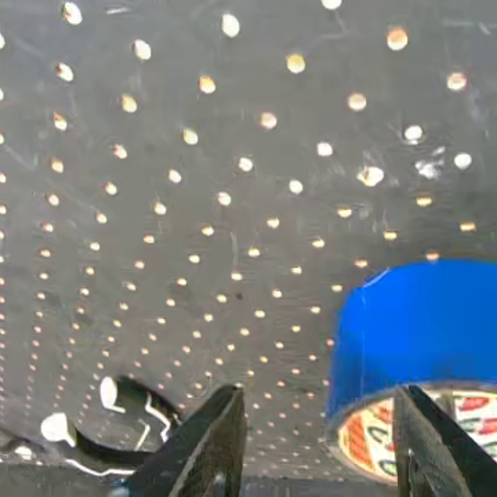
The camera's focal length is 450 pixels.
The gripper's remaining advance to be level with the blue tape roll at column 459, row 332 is 0.03 metres.
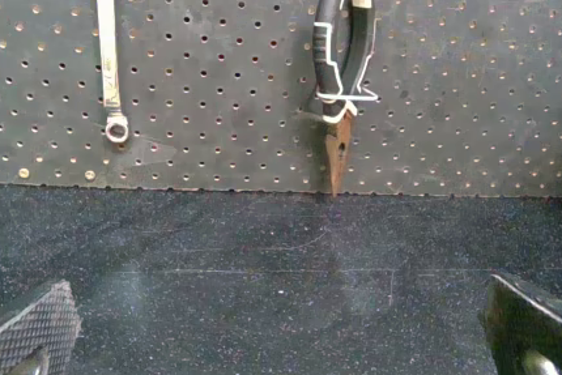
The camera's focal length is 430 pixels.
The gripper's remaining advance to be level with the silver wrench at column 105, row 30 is 0.23 metres.
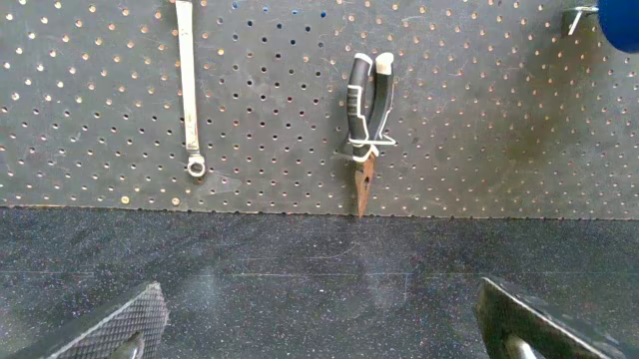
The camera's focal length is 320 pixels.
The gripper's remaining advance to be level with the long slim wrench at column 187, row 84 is 0.23 metres.
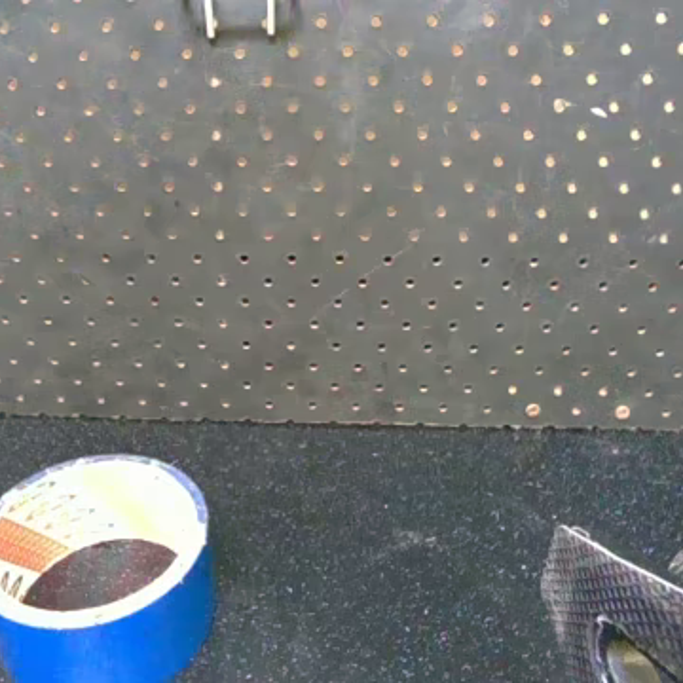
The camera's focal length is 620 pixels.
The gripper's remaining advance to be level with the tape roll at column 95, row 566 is 0.13 metres.
